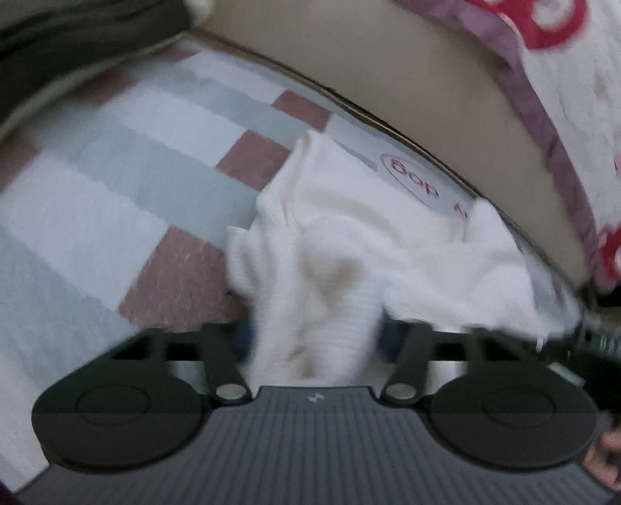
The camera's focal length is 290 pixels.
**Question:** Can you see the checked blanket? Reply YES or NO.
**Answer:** YES

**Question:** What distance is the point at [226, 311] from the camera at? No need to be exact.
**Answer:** 17 centimeters

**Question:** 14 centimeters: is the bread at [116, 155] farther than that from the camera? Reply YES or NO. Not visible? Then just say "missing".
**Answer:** missing

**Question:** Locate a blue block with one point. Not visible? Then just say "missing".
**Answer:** missing

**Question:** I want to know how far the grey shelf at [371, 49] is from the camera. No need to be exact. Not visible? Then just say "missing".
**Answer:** missing

